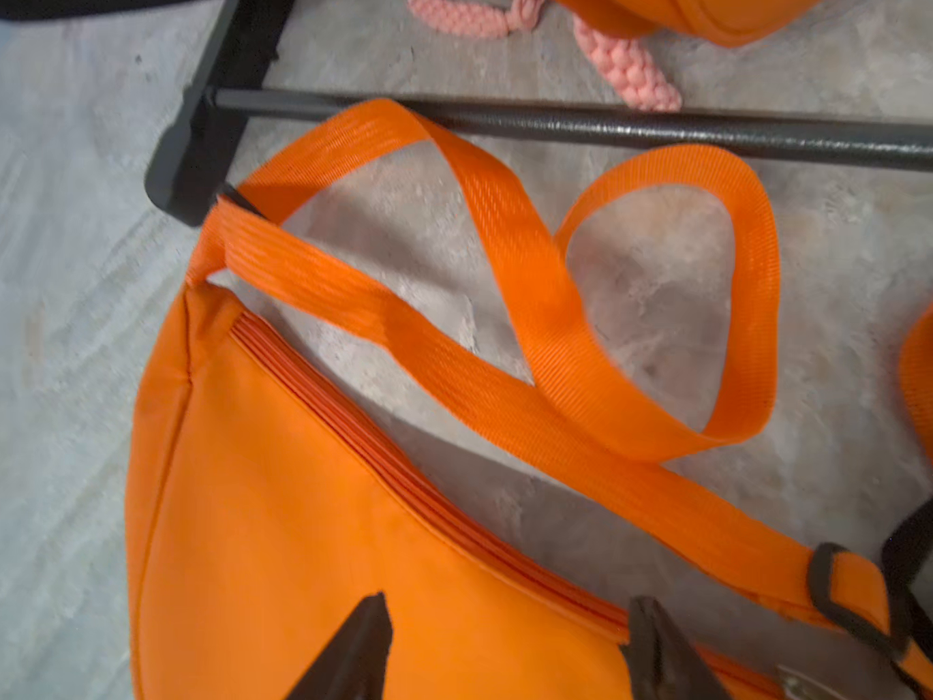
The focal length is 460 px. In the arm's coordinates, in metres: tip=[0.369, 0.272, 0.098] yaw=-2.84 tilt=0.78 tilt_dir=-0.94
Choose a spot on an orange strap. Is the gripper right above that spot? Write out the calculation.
Orange strap: pixel (578, 424)
Spot straight below the gripper: (571, 580)
Error right in the picture ~ 0.004 m
Error up in the picture ~ 0.046 m
Picture right, in the arm's axes = (cos(yaw), sin(yaw)) = (cos(-2.84), sin(-2.84)) = (-0.955, -0.297)
Picture up, in the arm's axes = (-sin(yaw), cos(yaw)) = (0.297, -0.955)
Move = error right * picture right + error up * picture up = 0.004 * (-0.955, -0.297) + 0.046 * (0.297, -0.955) = (0.010, -0.045) m
New position = tip + move = (0.369, 0.272) + (0.010, -0.045) = (0.379, 0.227) m
Length of the move = sqrt(0.010**2 + (-0.045)**2) = 0.046 m
Lined up (within 0.02 m)? 0.046 >= 0.02, so no
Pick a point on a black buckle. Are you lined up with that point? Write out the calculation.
Black buckle: pixel (887, 643)
Spot straight below the gripper: (571, 580)
Error right in the picture ~ 0.077 m
Error up in the picture ~ -0.006 m
Picture right, in the arm's axes = (cos(yaw), sin(yaw)) = (cos(-2.84), sin(-2.84)) = (-0.955, -0.297)
Picture up, in the arm's axes = (-sin(yaw), cos(yaw)) = (0.297, -0.955)
Move = error right * picture right + error up * picture up = 0.077 * (-0.955, -0.297) + (-0.006) * (0.297, -0.955) = (-0.075, -0.017) m
New position = tip + move = (0.369, 0.272) + (-0.075, -0.017) = (0.294, 0.255) m
Length of the move = sqrt((-0.075)**2 + (-0.017)**2) = 0.077 m
Lined up (within 0.02 m)? 0.077 >= 0.02, so no
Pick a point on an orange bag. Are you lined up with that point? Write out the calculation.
Orange bag: pixel (283, 516)
Spot straight below the gripper: (571, 580)
Error right in the picture ~ -0.126 m
Error up in the picture ~ 0.016 m
Picture right, in the arm's axes = (cos(yaw), sin(yaw)) = (cos(-2.84), sin(-2.84)) = (-0.955, -0.297)
Picture up, in the arm's axes = (-sin(yaw), cos(yaw)) = (0.297, -0.955)
Move = error right * picture right + error up * picture up = -0.126 * (-0.955, -0.297) + 0.016 * (0.297, -0.955) = (0.125, 0.022) m
New position = tip + move = (0.369, 0.272) + (0.125, 0.022) = (0.494, 0.294) m
Length of the move = sqrt(0.125**2 + 0.022**2) = 0.127 m
Lined up (within 0.02 m)? 0.127 >= 0.02, so no
